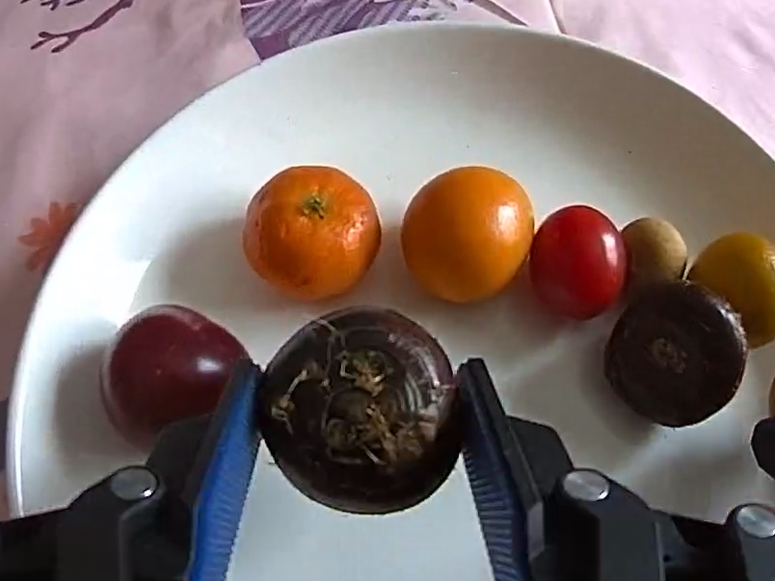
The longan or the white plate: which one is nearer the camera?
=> The longan sits closer.
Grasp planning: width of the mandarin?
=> 3.7 cm or so.
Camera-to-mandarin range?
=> The depth is 15.4 cm.
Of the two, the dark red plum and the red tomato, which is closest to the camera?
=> The dark red plum is the nearer one.
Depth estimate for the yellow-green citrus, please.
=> The depth is 14.2 cm.
